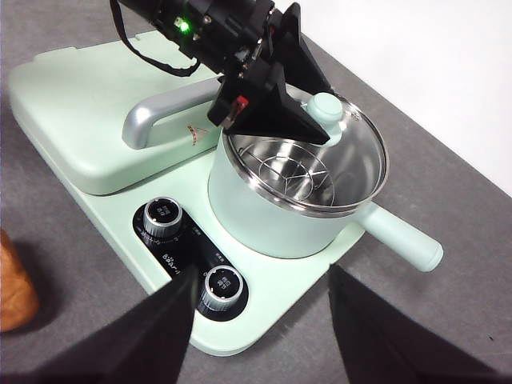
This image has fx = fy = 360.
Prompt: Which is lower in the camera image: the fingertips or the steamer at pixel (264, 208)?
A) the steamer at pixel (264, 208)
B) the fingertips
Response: B

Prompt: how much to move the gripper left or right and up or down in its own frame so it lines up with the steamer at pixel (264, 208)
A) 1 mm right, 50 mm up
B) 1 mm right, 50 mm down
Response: B

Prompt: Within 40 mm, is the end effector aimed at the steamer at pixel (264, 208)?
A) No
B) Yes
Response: A

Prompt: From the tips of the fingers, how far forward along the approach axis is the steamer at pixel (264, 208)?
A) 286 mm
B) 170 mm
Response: B

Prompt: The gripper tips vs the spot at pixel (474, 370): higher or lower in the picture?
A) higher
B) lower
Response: A

